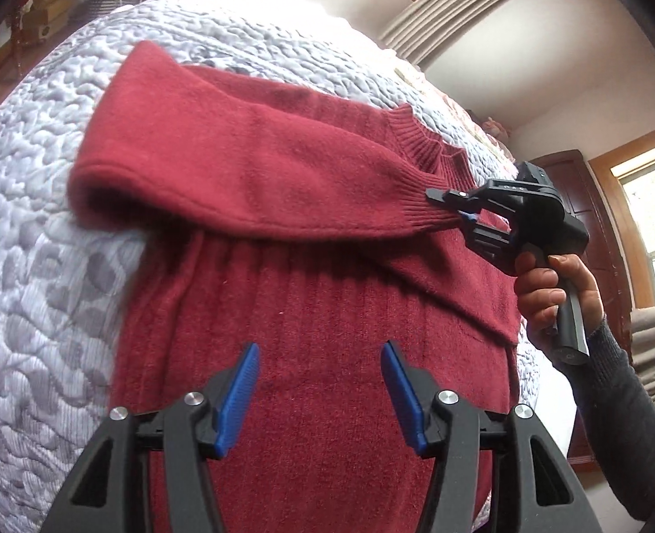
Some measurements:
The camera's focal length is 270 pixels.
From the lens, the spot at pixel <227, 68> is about 204 mm away.
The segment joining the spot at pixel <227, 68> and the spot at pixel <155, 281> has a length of 222 mm.
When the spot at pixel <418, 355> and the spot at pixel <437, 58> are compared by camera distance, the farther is the spot at pixel <437, 58>.
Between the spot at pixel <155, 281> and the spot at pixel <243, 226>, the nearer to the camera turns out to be the spot at pixel <155, 281>.
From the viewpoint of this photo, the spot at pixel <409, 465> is 188 mm away.
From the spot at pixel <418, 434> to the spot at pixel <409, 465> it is 186 mm.
